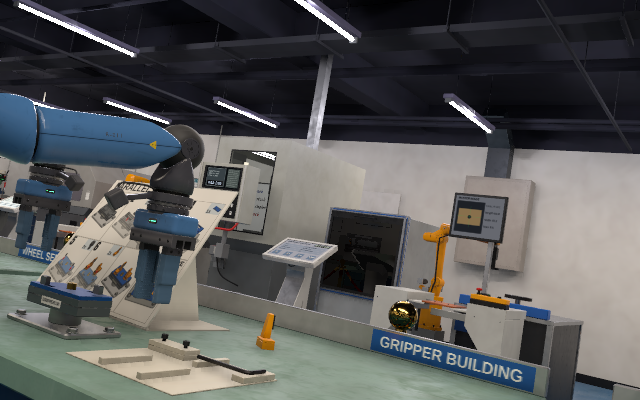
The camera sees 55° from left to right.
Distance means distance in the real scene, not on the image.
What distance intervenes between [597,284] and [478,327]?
388.3 centimetres

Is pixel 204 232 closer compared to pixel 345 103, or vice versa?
pixel 204 232

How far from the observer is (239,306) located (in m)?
1.426

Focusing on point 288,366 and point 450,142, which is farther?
point 450,142

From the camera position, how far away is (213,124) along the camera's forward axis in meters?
11.077

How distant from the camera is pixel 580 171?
24.514 feet

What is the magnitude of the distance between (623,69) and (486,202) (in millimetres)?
1537

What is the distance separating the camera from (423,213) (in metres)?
8.531

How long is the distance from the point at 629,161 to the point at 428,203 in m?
2.549

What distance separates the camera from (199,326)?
1.161m

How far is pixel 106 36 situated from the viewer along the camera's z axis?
570.2 cm

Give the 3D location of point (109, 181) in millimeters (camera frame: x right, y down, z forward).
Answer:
(-2394, -210, 6979)

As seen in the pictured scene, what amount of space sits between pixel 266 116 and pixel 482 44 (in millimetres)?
4876

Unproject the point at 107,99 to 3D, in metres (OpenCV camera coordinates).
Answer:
(-3.040, -1.438, 8.780)

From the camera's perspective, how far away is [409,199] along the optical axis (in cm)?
868.3

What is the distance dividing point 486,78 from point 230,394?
6954 mm

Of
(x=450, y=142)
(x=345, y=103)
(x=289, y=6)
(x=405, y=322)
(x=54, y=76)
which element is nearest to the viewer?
(x=405, y=322)

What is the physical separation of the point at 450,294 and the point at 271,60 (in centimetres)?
385.4

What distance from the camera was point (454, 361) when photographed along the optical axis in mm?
1126

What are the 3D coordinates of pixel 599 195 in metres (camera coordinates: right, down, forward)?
(3.329, -0.054, 7.310)

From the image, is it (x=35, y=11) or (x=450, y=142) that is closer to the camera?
(x=35, y=11)

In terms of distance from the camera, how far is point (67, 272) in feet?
4.185

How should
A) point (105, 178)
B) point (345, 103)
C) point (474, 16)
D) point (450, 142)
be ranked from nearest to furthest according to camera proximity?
1. point (474, 16)
2. point (105, 178)
3. point (450, 142)
4. point (345, 103)
